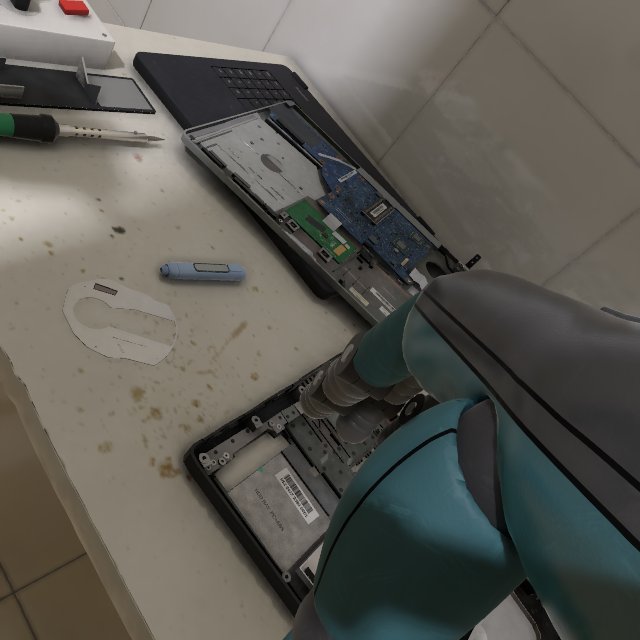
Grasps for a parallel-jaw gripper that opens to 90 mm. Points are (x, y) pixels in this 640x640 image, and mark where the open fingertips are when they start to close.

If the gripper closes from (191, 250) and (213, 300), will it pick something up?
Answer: Yes

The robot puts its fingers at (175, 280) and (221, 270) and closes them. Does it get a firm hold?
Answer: No

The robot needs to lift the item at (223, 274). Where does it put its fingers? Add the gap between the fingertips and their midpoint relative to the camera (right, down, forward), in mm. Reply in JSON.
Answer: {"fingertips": [[197, 260], [208, 290]], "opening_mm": 35, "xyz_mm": [-109, -42, 546]}

